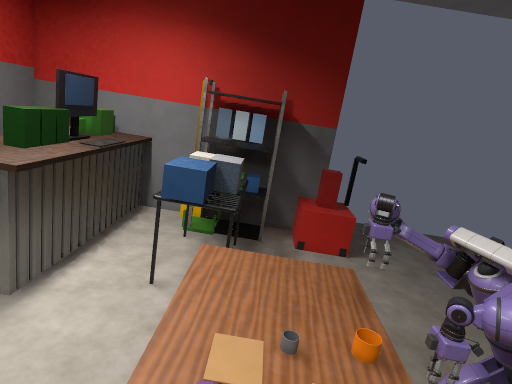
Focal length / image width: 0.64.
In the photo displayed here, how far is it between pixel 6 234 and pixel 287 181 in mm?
3393

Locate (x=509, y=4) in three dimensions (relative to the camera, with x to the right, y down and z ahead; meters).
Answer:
(3.089, -2.285, 4.061)

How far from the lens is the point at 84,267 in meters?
3.128

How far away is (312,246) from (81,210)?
2753mm

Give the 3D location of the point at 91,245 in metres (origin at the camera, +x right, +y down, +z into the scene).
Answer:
(-1.764, 0.574, 3.574)

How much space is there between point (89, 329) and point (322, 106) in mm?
3781

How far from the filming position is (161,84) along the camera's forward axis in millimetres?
4669

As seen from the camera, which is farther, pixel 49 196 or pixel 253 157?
pixel 253 157

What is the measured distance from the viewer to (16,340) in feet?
7.053

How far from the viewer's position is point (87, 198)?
11.454ft

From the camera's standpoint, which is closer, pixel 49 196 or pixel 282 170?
pixel 49 196

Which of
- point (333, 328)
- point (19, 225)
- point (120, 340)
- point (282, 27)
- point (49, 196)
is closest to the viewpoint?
point (333, 328)

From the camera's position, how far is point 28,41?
4510mm

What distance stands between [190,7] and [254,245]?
3254mm

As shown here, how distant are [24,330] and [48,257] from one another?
2.857 ft

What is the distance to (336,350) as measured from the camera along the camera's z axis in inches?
53.63

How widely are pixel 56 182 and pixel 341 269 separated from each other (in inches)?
98.12

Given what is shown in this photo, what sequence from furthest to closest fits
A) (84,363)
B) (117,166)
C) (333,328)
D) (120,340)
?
(117,166) > (120,340) > (84,363) > (333,328)

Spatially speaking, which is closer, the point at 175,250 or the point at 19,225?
the point at 19,225

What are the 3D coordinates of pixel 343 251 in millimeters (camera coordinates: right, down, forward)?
(1147, 780, 4371)

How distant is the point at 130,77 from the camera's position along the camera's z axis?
4.667 meters

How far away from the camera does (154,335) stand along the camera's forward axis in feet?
4.188

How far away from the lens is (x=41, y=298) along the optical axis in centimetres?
259.4
